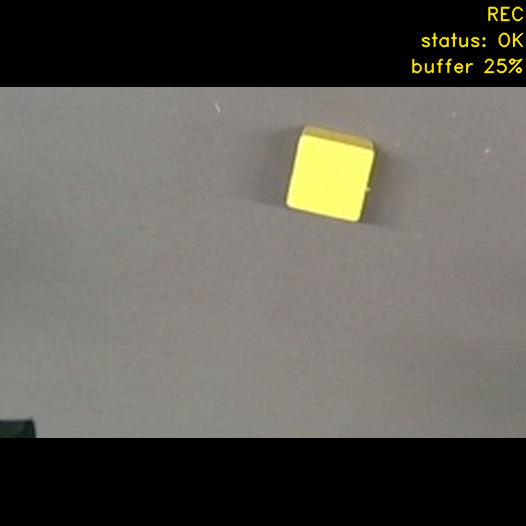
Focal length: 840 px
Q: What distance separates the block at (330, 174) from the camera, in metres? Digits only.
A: 0.563
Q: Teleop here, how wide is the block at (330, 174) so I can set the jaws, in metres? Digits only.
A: 0.055
